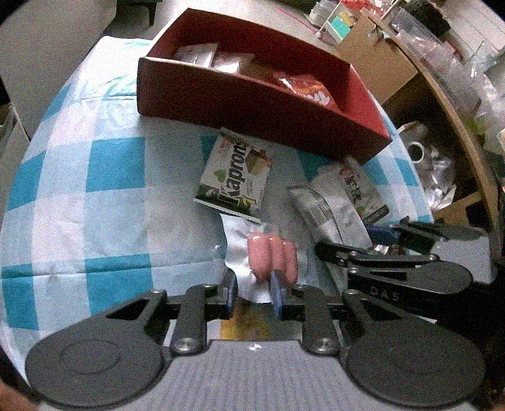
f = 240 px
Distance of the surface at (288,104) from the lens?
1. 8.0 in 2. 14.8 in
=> 1
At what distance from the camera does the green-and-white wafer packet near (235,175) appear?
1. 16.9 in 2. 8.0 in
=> 2
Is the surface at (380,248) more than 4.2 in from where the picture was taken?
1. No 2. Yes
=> 2
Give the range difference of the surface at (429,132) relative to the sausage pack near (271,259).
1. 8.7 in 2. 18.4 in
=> 2
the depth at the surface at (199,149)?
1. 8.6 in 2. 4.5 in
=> 1
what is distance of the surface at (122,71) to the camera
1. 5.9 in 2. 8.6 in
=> 2
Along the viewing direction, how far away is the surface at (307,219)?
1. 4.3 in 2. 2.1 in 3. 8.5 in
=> 3
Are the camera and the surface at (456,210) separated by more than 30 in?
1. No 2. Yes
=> 1
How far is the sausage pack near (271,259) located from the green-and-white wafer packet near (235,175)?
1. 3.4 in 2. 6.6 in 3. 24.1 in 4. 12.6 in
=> 1
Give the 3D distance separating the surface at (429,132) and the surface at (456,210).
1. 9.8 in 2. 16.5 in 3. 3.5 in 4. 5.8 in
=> 2
